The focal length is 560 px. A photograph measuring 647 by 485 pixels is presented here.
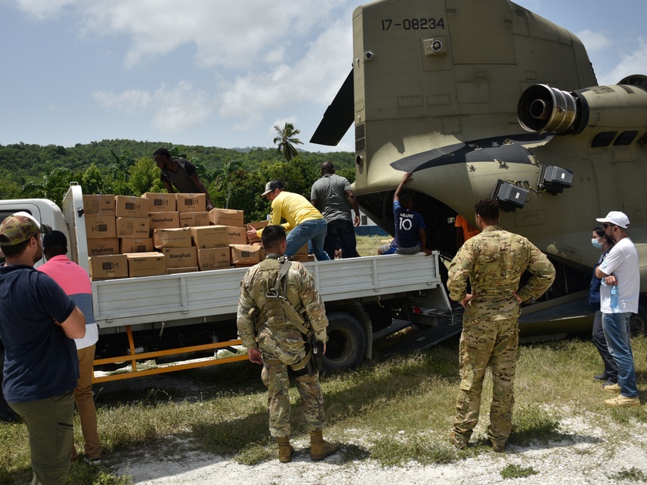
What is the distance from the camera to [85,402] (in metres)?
4.57

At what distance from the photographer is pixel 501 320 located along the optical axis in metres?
4.60

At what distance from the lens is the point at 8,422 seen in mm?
5538

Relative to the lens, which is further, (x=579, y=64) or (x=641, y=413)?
(x=579, y=64)

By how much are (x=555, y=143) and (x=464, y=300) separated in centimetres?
503

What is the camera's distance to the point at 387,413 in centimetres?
558

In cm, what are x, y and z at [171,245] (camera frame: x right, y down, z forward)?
(-169, 3, 611)

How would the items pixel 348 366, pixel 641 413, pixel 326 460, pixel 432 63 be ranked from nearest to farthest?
pixel 326 460, pixel 641 413, pixel 348 366, pixel 432 63

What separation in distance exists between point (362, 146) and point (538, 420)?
15.9 ft

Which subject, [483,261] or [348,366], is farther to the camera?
[348,366]

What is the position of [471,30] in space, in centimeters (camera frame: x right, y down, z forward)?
(232, -334, 888)

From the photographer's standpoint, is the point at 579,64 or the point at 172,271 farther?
the point at 579,64

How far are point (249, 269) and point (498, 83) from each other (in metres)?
6.26

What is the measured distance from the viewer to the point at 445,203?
804cm

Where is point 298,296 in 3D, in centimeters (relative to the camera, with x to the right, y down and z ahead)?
(-20, 43, 450)

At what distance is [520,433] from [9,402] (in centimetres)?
409

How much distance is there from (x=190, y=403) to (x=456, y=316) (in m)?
3.83

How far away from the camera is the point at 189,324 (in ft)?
20.3

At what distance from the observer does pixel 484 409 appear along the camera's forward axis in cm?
564

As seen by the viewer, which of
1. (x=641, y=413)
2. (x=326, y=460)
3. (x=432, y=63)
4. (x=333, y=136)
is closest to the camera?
(x=326, y=460)

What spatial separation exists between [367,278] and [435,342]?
1.68 m

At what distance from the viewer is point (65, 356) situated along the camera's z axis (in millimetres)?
3261

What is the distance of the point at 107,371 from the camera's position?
249 inches
